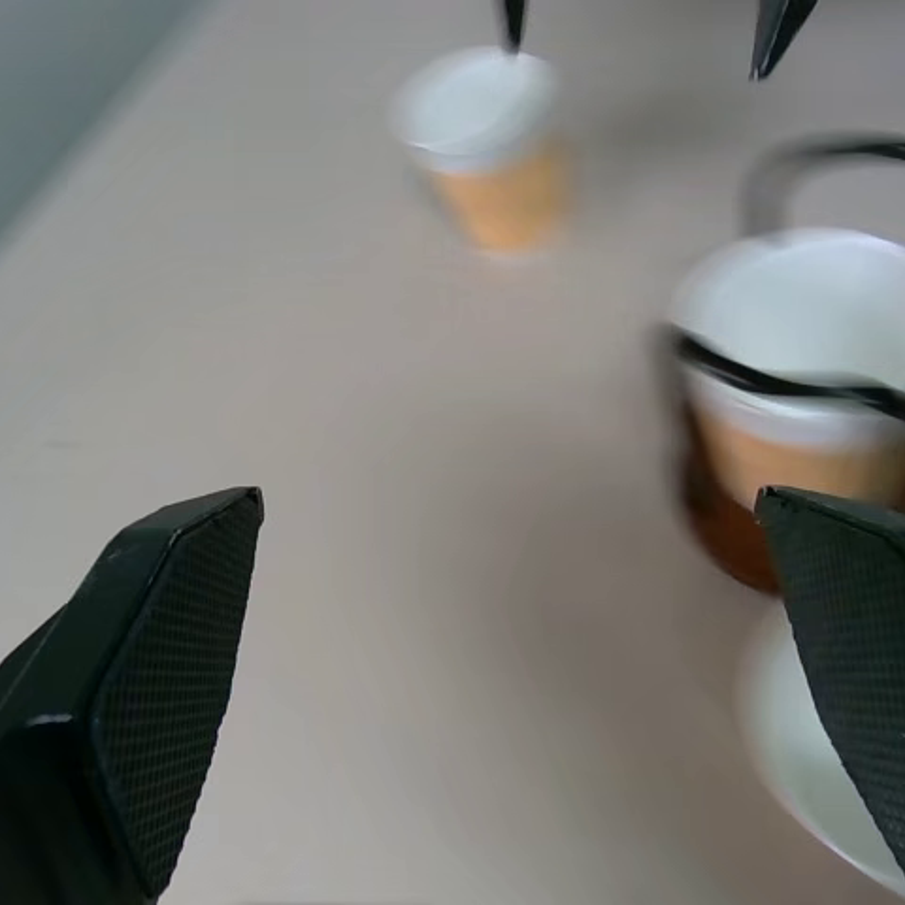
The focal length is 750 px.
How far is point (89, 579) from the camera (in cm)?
7.1
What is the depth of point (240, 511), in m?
0.095
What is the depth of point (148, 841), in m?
0.067
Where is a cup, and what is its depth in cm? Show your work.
Pixel: (498, 131)
Edges: (469, 50), (490, 251)
Size in the image = sqrt((490 - 469)^2 + (251 - 50)^2) = 202 px
Actual size: about 9.9 cm
Distance = focal length * actual size / size in the image = 750 * 9.9 / 202 = 36.8 cm
